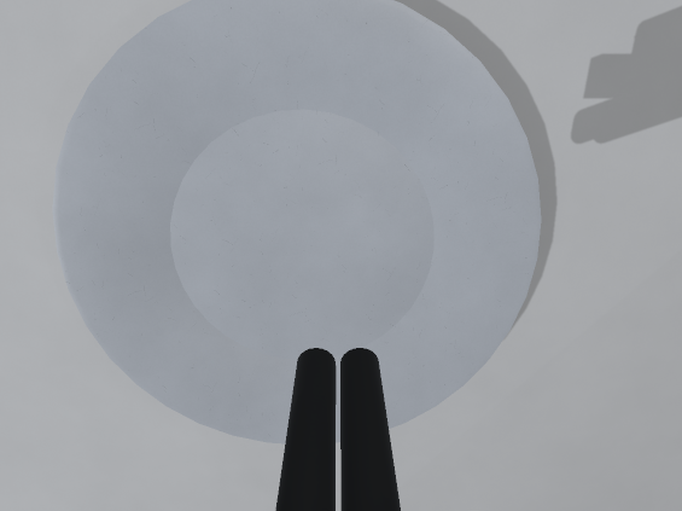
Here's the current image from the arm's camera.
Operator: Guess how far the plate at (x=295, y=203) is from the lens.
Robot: 23.7 centimeters.
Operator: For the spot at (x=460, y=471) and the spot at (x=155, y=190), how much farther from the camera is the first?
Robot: 8.2 centimeters.
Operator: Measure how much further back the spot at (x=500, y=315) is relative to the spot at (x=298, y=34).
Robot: 5.0 centimeters.
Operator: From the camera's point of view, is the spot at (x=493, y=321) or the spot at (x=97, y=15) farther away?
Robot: The spot at (x=493, y=321).
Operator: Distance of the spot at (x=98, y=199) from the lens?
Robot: 22.3 centimeters.
